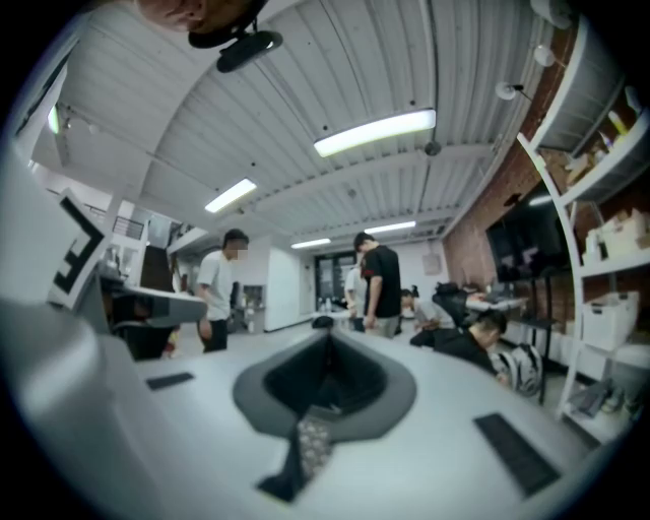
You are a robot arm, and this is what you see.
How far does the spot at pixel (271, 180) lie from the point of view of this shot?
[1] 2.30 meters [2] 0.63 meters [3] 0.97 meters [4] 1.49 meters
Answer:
1
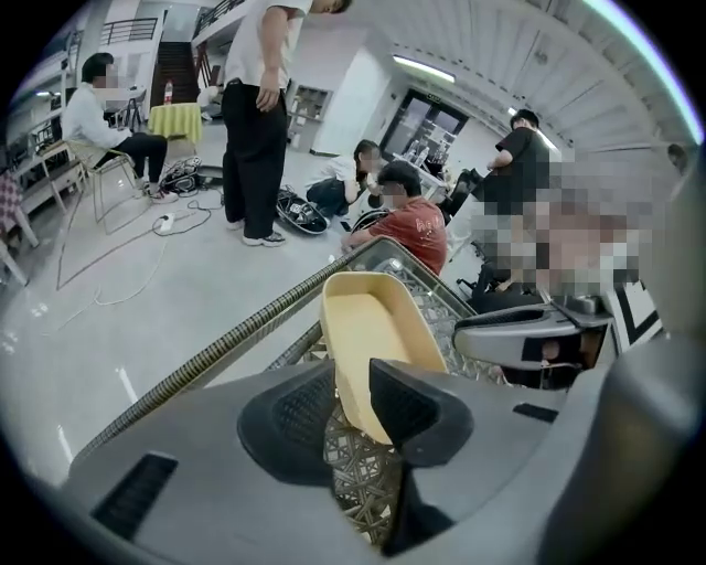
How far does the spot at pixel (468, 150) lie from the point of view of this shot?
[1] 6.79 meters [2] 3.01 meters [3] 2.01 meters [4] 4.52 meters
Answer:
2
